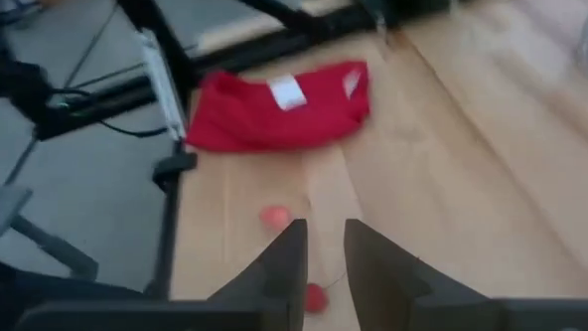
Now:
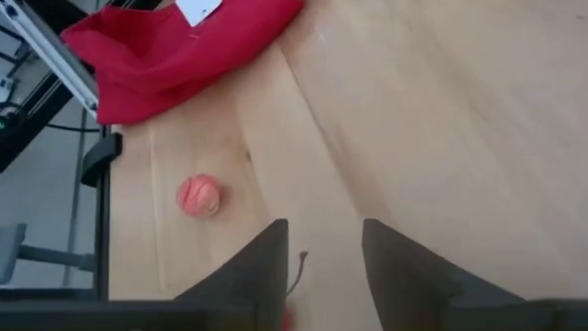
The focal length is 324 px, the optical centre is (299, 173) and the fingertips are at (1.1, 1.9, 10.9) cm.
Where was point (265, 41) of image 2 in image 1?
[332, 138]
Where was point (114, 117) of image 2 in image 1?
[202, 143]
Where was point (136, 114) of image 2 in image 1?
[220, 147]
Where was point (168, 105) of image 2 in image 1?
[249, 150]
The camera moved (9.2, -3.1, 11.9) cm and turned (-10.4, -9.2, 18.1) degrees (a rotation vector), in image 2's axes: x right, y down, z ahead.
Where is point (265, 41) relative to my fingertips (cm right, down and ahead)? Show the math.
Match in image 1: (332, 138)
Lens distortion: small
Corrected for the turn = (332, 138) rotated by (10.4, 9.2, -18.1) degrees = (364, 58)
Shift in x = 364 - 265 = 99 px
Pixels from centre = 364 - 299 = 65 px
Depth = (focal length × move right - pixels from centre × move ahead) / shift = (324 × 9.2 - 65 × 11.9) / 99 = (2980.8 - 773.5) / 99 = 2207.3 / 99 = 22.3 cm
Right of the camera = (x - centre x) × depth / focal length = (265 - 299) × 22.3 / 324 = -2.3 cm
Down from the camera = (y - centre y) × depth / focal length = (41 - 173) × 22.3 / 324 = -9.1 cm
From the fingertips = (right, down, depth) - fingertips = (-2.3, -9.1, 22.3) - (1.1, 1.9, 10.9) = (-3.4, -11.0, 11.4) cm
Between the fingers? no
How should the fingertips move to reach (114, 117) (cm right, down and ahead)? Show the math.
Match in image 1: (202, 143)
Lens distortion: small
Corrected for the turn = (202, 143) rotated by (10.4, 9.2, -18.1) degrees = (241, 109)
Shift in x = 241 - 114 = 127 px
Pixels from centre = 241 - 299 = -58 px
Depth = (focal length × move right - pixels from centre × move ahead) / shift = (324 × 9.2 - (-58) × 11.9) / 127 = (2980.8 - (-690.2)) / 127 = 3671 / 127 = 28.9 cm
Right of the camera = (x - centre x) × depth / focal length = (114 - 299) × 28.9 / 324 = -16.5 cm
Down from the camera = (y - centre y) × depth / focal length = (117 - 173) × 28.9 / 324 = -5.0 cm
From the fingertips = (right, down, depth) - fingertips = (-16.5, -5.0, 28.9) - (1.1, 1.9, 10.9) = (-17.6, -6.9, 18.0) cm
Between the fingers? no
